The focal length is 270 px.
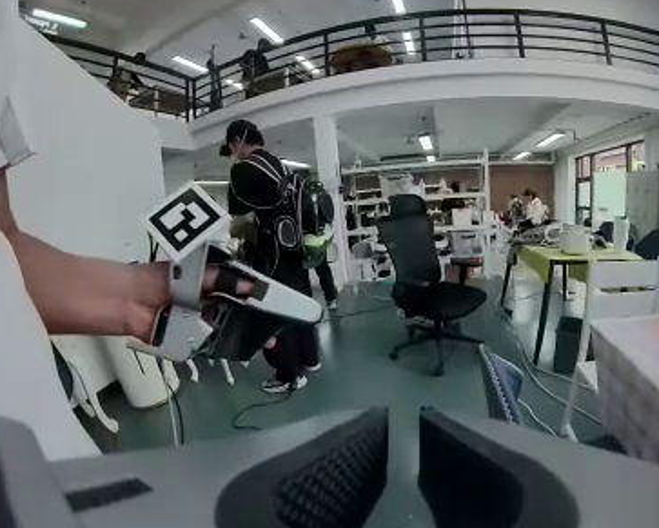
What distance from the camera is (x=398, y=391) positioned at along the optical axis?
1.534 meters

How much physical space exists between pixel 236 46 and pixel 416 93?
500.0 centimetres

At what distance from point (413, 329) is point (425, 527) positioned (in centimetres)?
157.4

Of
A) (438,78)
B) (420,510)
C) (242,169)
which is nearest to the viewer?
(420,510)

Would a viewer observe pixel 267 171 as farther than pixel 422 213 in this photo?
No

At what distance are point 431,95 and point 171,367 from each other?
371.5cm

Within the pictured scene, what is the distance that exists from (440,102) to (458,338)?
9.532 feet

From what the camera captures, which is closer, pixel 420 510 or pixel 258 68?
pixel 420 510

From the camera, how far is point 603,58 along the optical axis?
6.294 feet

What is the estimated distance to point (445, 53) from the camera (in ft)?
9.769

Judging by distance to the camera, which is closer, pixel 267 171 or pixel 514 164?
pixel 267 171

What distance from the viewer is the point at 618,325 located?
1.447 feet

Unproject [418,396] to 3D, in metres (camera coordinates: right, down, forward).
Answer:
(0.485, 0.777, 1.441)

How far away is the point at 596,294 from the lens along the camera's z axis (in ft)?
2.278

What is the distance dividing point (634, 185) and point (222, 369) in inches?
234.43

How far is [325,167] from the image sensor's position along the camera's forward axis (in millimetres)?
3606

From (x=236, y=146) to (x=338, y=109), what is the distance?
231.0 cm

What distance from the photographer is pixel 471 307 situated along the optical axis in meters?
1.535

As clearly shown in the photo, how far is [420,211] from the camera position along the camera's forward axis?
193.5 centimetres

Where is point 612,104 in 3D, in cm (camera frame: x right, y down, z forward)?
(330.3, -211.4, 197.9)

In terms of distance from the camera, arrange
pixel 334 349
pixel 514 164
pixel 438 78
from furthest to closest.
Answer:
pixel 514 164, pixel 438 78, pixel 334 349

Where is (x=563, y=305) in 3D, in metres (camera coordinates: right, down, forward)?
(2.209, 0.400, 2.000)

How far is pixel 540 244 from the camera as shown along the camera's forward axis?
1540 mm
